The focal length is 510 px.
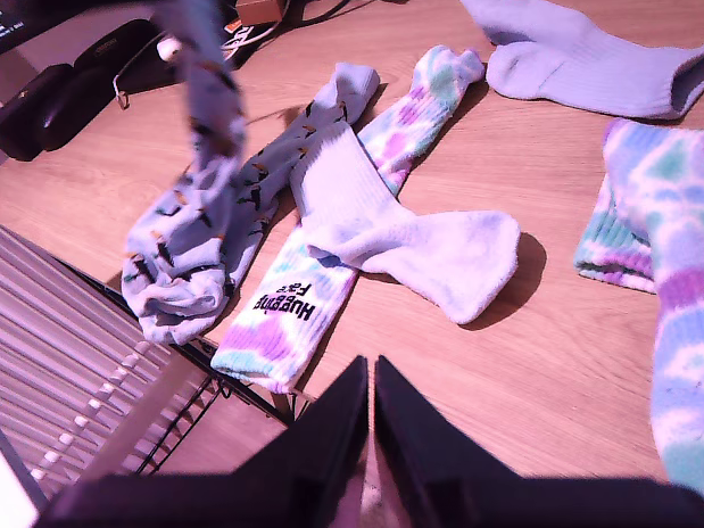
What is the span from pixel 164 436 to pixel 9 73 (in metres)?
0.959

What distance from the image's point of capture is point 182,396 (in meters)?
1.466

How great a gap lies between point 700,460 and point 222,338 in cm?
28.5

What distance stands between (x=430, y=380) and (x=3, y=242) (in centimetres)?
106.8

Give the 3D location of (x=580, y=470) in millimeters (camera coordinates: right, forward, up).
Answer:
(94, 212, -85)

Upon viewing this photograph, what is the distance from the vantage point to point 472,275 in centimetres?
27.7

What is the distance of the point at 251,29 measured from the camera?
0.690 m

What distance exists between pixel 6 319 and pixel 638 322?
46.64 inches

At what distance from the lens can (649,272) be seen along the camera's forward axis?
23.8 centimetres

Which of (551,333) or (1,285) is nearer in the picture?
(551,333)

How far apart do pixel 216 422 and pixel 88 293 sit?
0.492 metres

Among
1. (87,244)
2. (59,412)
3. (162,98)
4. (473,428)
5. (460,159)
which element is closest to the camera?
(473,428)

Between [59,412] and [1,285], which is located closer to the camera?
[1,285]

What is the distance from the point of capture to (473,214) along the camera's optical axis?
0.287 m

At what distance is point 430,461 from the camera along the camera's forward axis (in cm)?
8.1

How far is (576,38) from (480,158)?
113 mm

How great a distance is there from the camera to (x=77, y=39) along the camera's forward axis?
3.110 ft

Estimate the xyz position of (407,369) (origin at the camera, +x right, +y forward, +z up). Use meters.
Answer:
(0.030, 0.279, -0.057)

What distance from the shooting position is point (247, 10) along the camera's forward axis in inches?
26.27

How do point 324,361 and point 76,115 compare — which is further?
point 76,115

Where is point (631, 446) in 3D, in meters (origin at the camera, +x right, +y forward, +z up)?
(0.114, 0.208, -0.074)

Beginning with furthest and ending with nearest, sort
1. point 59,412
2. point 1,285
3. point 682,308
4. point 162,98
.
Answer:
point 59,412
point 1,285
point 162,98
point 682,308

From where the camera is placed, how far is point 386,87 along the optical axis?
18.94 inches
